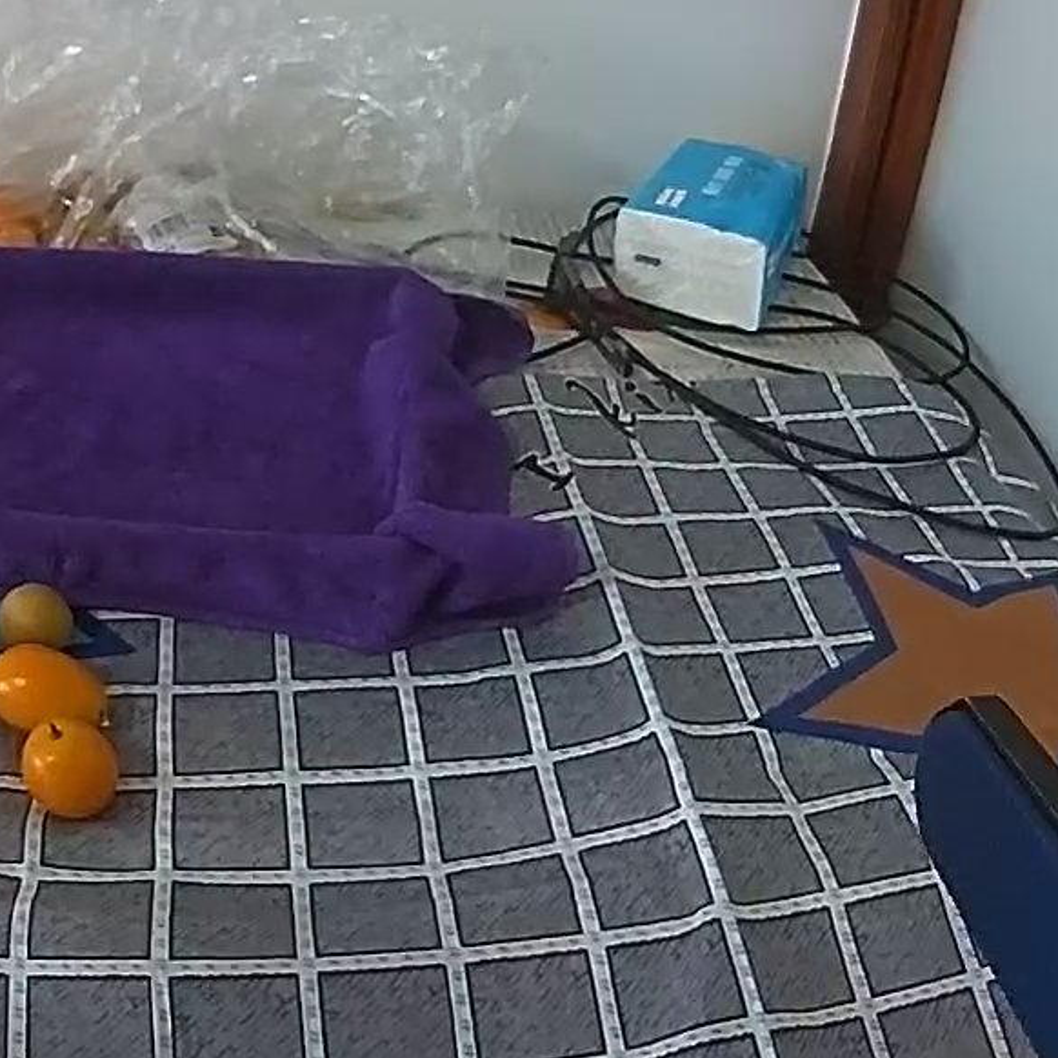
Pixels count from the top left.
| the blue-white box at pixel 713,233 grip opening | 10.0 centimeters |
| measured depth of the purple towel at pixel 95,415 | 49.7 centimeters |
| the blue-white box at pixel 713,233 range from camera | 59.9 centimeters |
